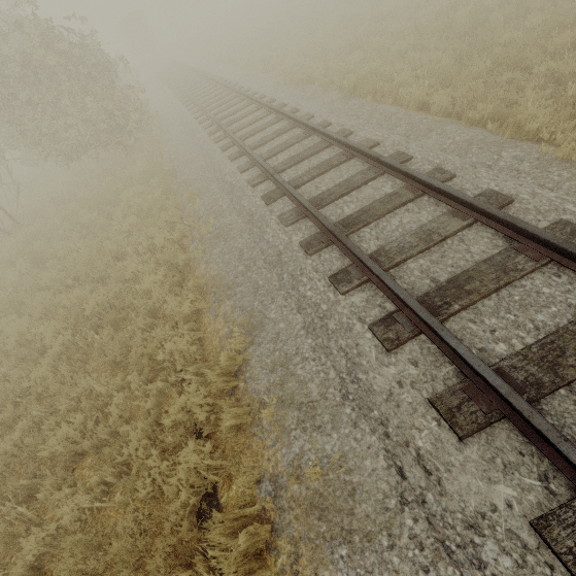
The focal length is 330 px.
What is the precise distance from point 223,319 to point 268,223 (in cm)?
202

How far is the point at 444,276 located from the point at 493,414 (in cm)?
164

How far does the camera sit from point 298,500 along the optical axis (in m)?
2.99

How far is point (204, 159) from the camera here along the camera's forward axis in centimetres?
986

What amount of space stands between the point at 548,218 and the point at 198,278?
16.8ft

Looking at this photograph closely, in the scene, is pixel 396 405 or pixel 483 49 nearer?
pixel 396 405

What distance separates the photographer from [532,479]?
8.03 feet

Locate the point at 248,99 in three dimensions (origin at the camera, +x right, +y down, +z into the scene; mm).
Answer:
(-1445, -6829, 11921)

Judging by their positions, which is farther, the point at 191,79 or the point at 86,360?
the point at 191,79

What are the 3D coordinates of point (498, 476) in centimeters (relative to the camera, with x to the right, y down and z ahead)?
(155, 139, 251)

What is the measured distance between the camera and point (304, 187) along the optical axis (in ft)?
21.0

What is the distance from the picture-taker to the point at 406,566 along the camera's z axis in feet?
8.00

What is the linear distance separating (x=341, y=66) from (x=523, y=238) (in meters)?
10.6

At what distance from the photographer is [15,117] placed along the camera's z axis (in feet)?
38.0

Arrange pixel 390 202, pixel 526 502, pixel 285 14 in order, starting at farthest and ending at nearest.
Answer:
pixel 285 14 → pixel 390 202 → pixel 526 502

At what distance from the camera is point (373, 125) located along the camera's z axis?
757cm

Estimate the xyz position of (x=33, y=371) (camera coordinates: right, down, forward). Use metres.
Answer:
(-4.39, 1.44, 5.46)

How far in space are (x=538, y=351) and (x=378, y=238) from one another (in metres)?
2.32

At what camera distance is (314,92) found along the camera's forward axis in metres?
10.7

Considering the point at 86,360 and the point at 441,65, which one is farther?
the point at 441,65

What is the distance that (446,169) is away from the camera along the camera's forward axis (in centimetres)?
529

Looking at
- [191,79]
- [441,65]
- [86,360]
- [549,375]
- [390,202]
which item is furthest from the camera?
[191,79]

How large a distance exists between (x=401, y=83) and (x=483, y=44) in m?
2.25
